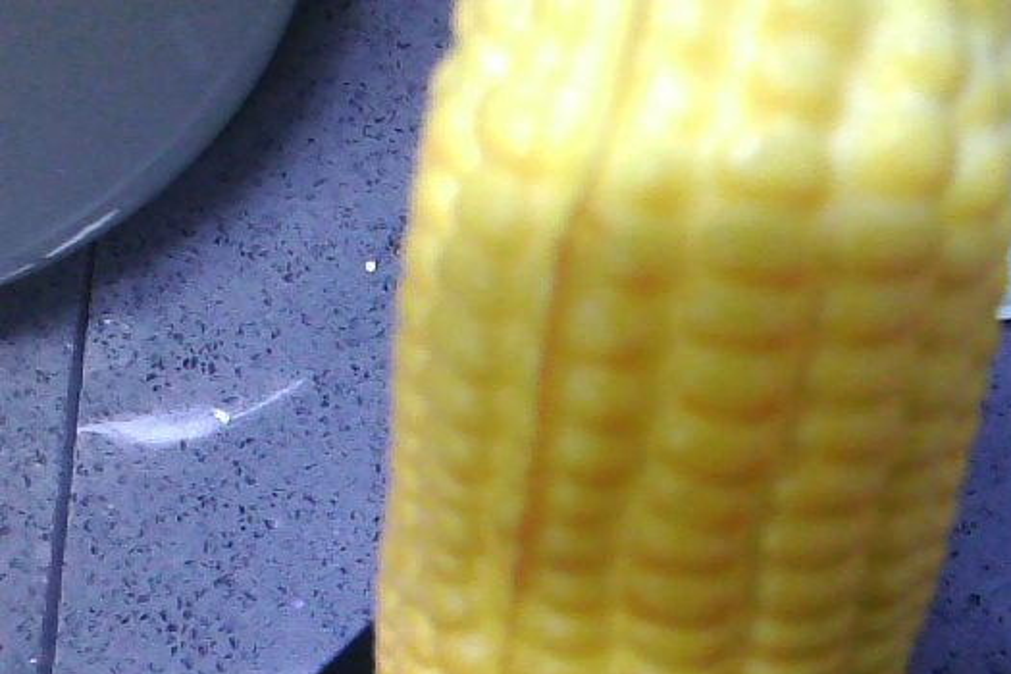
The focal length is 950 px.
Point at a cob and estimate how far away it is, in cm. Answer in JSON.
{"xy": [713, 232], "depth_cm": 6.3}
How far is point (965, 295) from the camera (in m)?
0.068
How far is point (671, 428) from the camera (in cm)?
6.8
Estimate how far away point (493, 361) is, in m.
0.068
